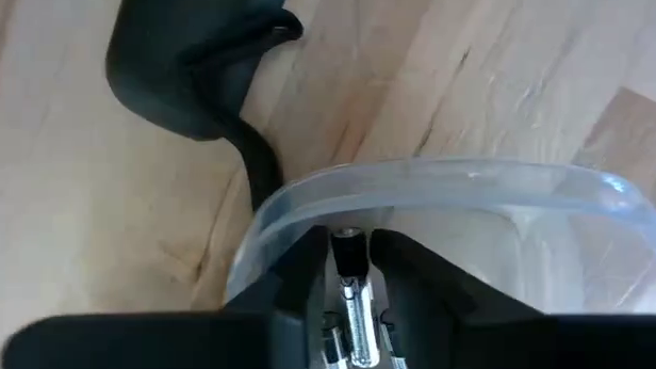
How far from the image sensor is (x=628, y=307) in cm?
10.5

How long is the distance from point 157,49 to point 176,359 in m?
0.086

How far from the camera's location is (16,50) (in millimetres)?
97

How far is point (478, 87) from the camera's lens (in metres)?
0.093

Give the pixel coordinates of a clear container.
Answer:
(446,195)

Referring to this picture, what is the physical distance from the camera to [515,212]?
0.098 meters

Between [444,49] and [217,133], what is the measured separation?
0.067 m

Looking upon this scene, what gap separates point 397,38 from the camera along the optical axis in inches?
3.62

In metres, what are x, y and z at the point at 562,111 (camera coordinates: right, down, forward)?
(0.064, -0.020, 0.093)

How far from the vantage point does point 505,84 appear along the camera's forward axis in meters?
0.093

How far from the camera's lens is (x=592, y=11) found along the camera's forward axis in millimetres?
88

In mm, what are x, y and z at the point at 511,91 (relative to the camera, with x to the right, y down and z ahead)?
(50, -25, 93)

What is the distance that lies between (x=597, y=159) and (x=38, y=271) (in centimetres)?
17.4

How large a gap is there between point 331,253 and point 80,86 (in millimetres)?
87

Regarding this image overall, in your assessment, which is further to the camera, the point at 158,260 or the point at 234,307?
the point at 158,260

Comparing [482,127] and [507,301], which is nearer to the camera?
[507,301]

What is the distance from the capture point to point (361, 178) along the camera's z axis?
98 millimetres
